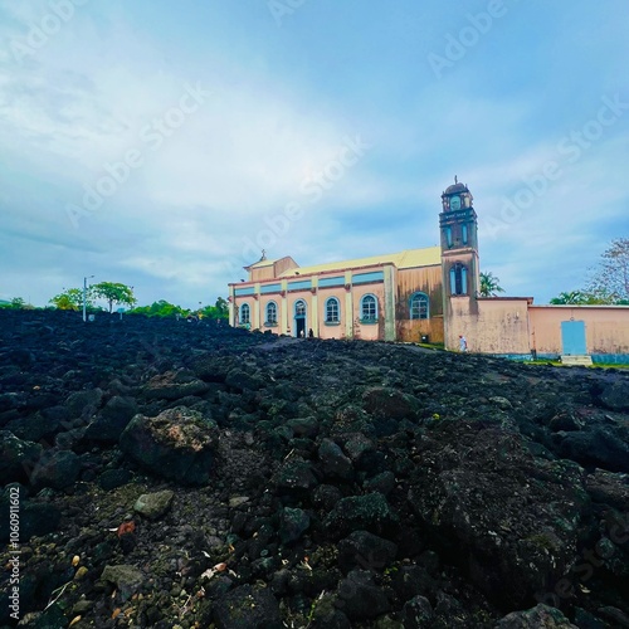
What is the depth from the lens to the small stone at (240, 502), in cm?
405.9
